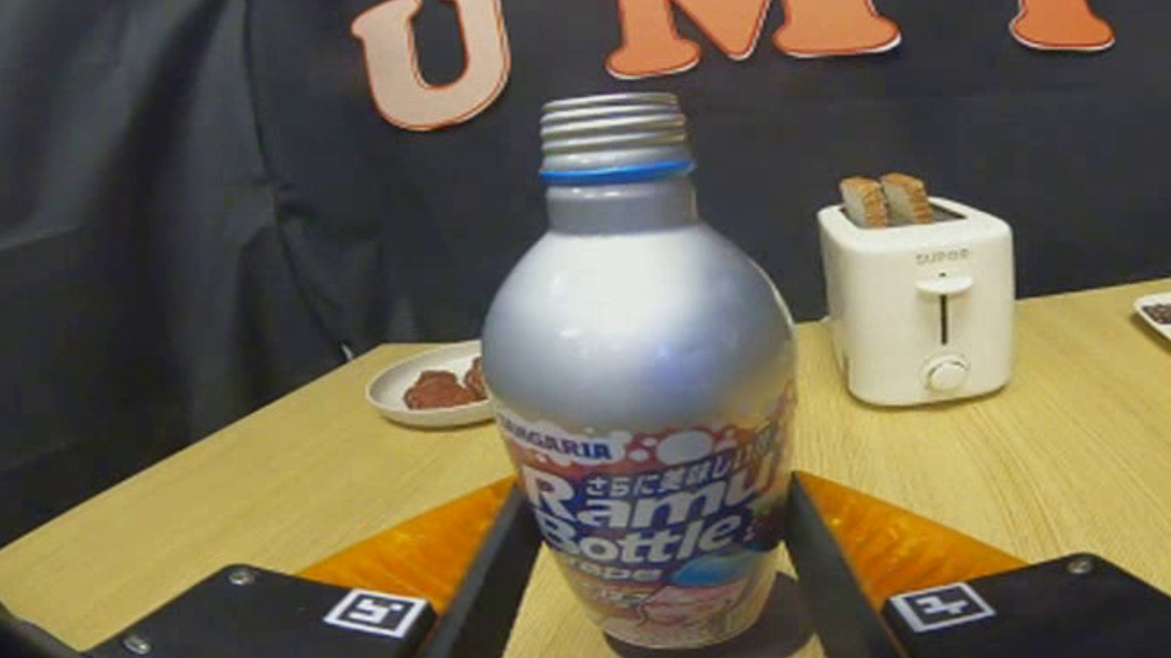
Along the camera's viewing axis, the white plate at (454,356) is 72.6 cm out.
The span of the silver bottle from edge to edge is 6.0 cm.
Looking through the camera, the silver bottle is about 10.1 cm away.
